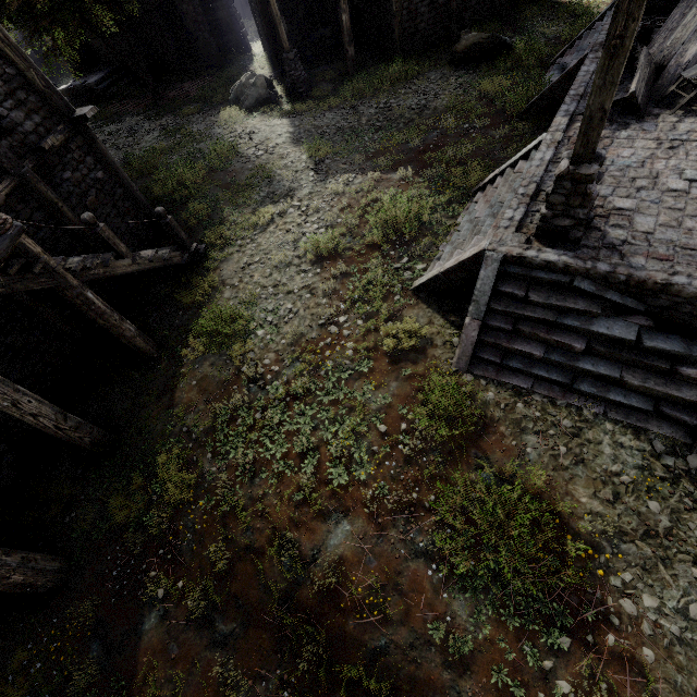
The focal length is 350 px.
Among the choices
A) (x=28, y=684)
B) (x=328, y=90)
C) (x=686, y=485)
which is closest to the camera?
(x=686, y=485)

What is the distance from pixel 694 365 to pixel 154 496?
31.2 ft

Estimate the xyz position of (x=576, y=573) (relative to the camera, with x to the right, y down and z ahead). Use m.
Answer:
(3.08, 3.04, 4.71)

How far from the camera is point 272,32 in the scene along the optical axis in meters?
17.8

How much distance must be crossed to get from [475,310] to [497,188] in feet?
13.2

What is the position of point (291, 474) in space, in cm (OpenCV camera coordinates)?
(-105, 231, 639)

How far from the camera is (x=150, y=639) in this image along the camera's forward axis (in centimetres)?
570

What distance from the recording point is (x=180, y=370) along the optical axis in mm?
8469

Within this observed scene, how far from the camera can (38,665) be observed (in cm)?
552

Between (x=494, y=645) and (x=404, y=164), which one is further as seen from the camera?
(x=404, y=164)

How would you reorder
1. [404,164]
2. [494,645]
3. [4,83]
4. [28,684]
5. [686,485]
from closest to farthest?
1. [494,645]
2. [686,485]
3. [28,684]
4. [4,83]
5. [404,164]

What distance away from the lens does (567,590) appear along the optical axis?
4.63 metres

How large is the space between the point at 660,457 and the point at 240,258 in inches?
412

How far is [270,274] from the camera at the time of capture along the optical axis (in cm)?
973

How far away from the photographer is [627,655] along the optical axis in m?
4.19

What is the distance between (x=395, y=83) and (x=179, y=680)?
19495mm

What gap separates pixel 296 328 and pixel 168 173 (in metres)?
9.40

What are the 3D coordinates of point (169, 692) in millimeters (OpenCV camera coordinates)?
(-2711, 5199, 5273)

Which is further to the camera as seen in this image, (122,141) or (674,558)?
(122,141)

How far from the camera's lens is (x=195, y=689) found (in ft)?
17.2

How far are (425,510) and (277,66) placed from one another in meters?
22.8

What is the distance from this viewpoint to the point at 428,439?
6.06 m

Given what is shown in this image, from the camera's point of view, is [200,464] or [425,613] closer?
[425,613]
